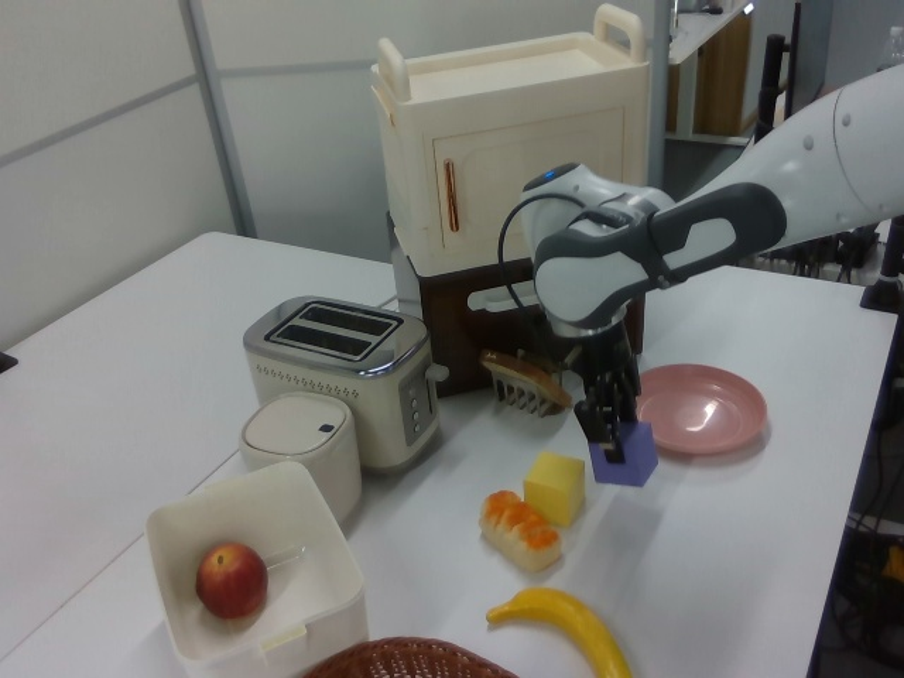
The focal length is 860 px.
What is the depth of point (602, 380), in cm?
98.3
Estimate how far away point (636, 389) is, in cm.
106.1
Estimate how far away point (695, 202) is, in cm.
70.6
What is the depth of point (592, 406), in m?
0.965
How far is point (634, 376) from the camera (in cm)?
105.7
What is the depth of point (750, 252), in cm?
69.3
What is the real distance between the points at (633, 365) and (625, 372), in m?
0.044
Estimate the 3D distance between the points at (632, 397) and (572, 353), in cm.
11.3
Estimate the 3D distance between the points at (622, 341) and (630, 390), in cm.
8.8
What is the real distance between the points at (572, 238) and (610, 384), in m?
0.256
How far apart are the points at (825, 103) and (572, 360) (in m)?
0.411
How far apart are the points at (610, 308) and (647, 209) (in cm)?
11.6
